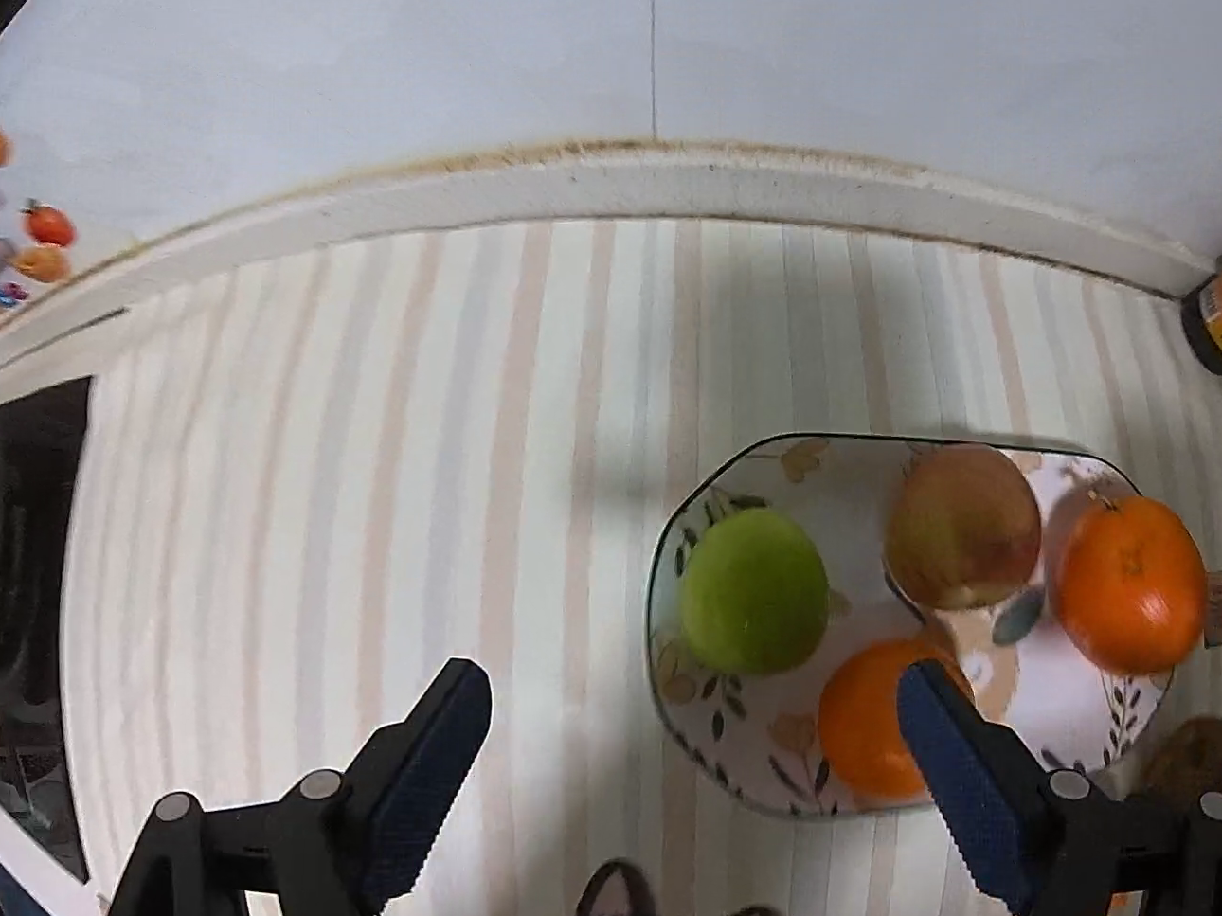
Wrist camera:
Would the green apple at (752, 584) go between two walls 8 centimetres apart? Reply YES or NO. -> YES
please estimate depth for the large orange at (1131, 580)
Reply in plain English. -> The depth of the large orange at (1131, 580) is 18.8 centimetres.
Distance from camera: which is greater, the green apple at (752, 584) or the patterned plate at (752, 729)? Reply in plain English. -> From the camera's viewpoint, the farther of the green apple at (752, 584) and the patterned plate at (752, 729) is the patterned plate.
